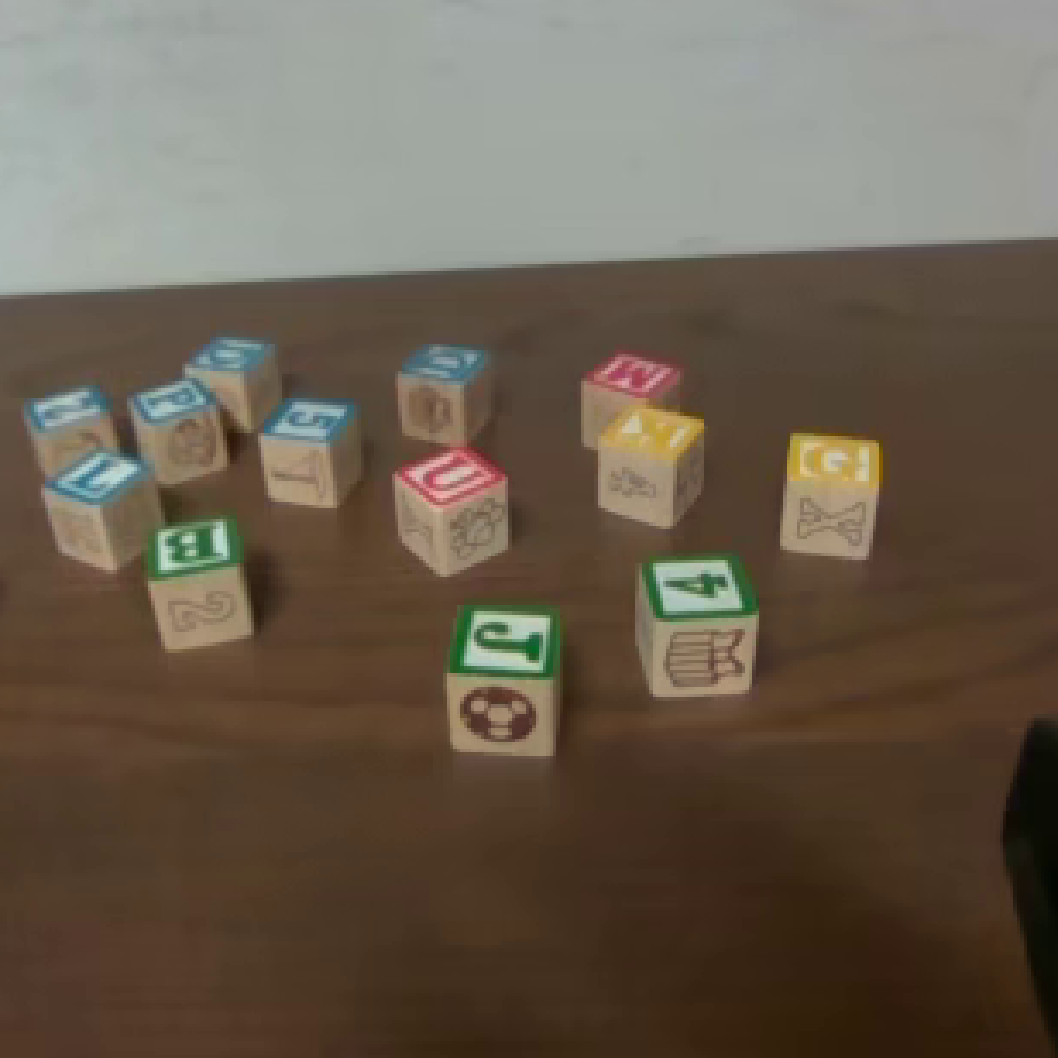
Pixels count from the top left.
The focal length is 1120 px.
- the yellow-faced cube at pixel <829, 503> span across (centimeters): 3
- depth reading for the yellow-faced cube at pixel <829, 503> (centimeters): 38
